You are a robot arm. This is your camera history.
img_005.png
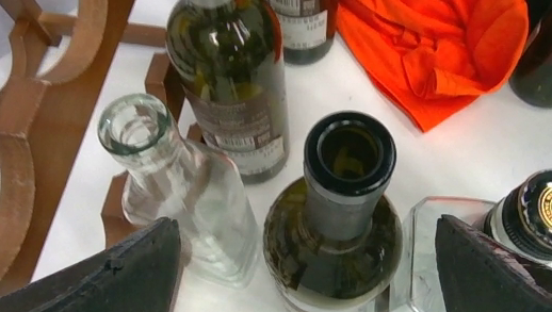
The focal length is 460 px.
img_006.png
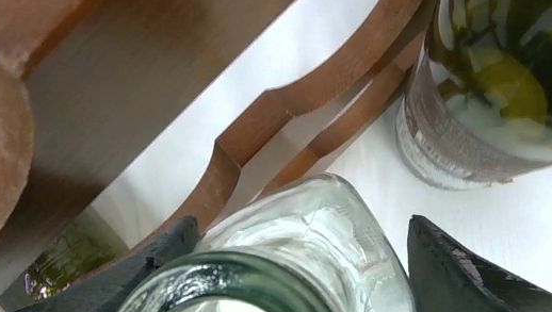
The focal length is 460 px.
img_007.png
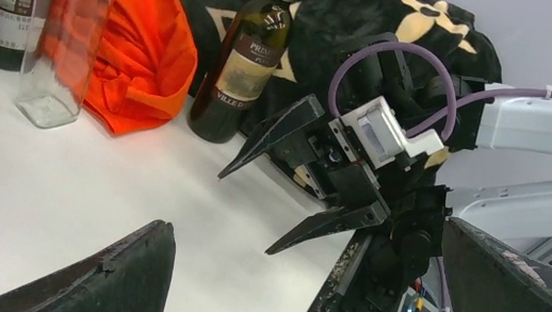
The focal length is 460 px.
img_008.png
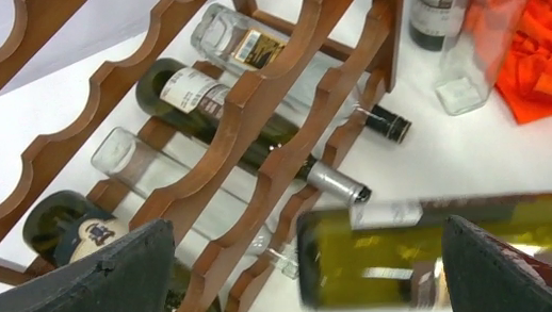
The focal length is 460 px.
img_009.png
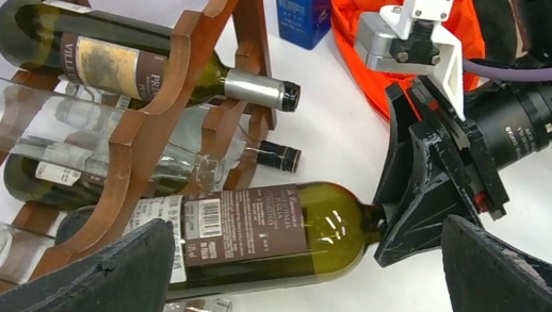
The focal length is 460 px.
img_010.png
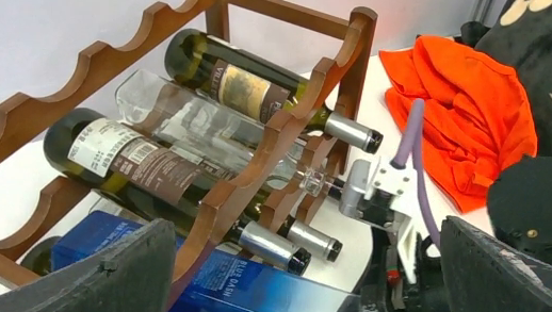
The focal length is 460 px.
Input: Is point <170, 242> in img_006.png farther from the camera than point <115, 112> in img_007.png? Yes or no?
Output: no
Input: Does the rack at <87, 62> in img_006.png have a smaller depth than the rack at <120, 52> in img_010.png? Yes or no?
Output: yes
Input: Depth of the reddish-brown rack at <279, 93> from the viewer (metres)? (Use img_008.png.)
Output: 0.325 meters
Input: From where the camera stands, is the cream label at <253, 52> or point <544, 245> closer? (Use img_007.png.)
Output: the cream label at <253, 52>
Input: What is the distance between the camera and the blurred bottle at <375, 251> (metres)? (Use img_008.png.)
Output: 0.288 meters
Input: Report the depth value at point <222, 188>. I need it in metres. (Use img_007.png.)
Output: 0.604 meters
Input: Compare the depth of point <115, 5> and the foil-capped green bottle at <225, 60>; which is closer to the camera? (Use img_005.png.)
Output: point <115, 5>
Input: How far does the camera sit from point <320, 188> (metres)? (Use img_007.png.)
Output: 0.494 meters
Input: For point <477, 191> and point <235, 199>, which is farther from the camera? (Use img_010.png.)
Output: point <477, 191>
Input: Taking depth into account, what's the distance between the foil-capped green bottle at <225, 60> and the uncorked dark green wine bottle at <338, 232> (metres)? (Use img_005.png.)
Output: 0.142 meters
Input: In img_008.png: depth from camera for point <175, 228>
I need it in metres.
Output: 0.284 meters
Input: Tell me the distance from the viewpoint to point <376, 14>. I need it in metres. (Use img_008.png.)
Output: 0.453 meters
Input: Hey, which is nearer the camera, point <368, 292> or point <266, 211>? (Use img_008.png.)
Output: point <368, 292>
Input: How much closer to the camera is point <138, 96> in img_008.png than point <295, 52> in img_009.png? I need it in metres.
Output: 0.143 meters
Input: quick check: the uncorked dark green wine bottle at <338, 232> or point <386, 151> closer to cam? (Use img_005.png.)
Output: point <386, 151>
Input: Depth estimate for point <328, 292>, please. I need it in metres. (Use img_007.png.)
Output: 0.566 meters
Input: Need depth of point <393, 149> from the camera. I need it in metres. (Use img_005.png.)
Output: 0.142 meters
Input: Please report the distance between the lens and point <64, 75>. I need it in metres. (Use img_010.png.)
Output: 0.706 meters
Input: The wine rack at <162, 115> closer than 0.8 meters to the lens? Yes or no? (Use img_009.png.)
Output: yes
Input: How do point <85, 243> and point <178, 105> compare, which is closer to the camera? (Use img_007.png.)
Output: point <85, 243>
